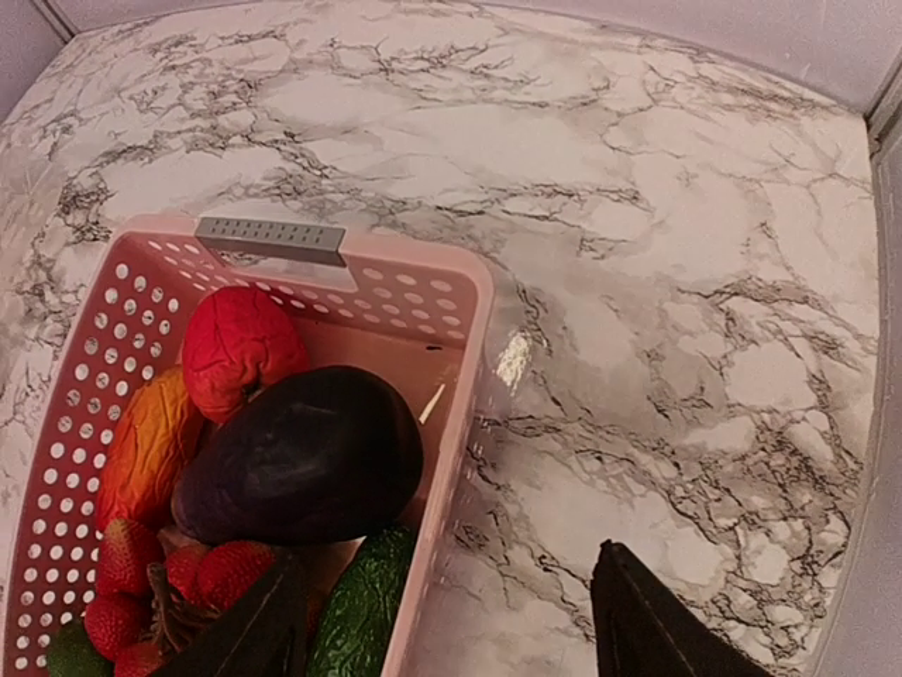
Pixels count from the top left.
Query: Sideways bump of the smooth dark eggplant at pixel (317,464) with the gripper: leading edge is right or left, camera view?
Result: Left
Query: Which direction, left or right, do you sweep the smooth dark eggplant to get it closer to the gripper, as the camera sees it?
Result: Right
